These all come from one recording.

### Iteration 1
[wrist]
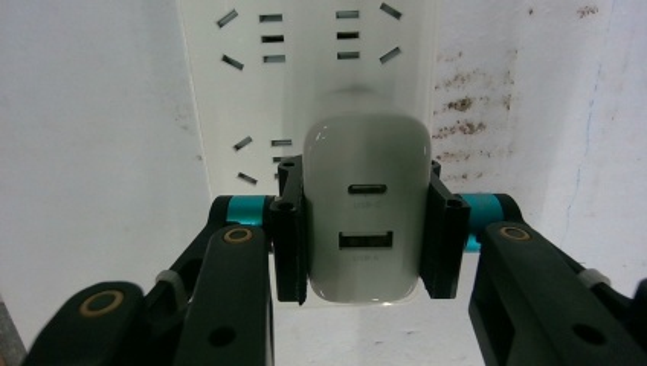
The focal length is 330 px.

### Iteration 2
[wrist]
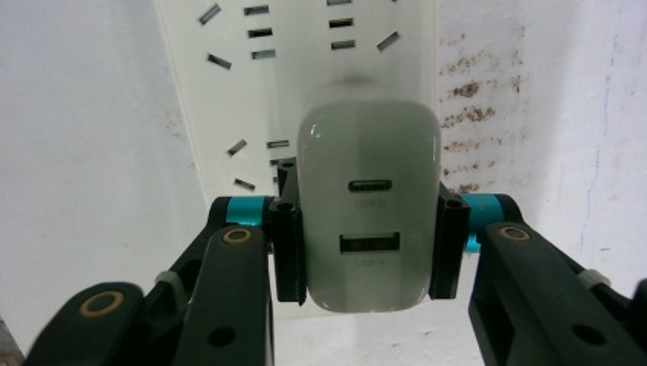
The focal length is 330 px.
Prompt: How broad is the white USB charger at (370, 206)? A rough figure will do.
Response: 0.03 m

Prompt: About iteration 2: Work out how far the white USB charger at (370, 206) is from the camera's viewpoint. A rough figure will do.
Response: 0.08 m

